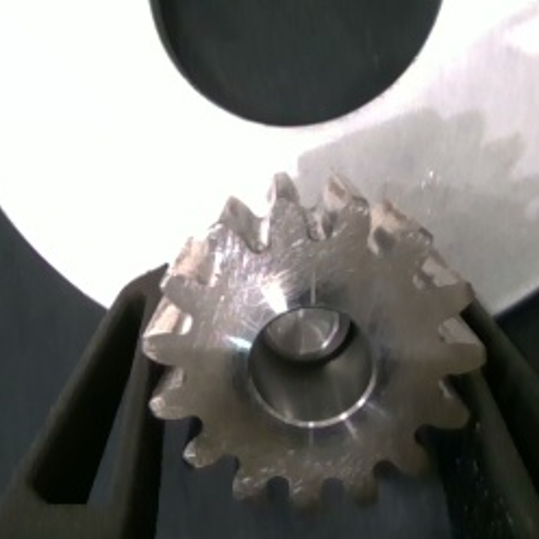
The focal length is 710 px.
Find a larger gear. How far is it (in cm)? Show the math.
Position in the image: (287, 292)
Edge pixels: (183, 252), (418, 428)
Apparent size = sqrt((418 - 183)**2 + (428 - 252)**2) = 294 px
True size ~ 3.8 cm
Distance = focal length * true size / apparent size = 710 * 3.8 / 294 = 9.2 cm
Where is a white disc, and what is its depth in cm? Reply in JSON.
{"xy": [516, 138], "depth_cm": 12.2}
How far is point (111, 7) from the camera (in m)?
0.127
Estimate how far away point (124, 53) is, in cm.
12.8
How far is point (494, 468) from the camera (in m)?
0.084
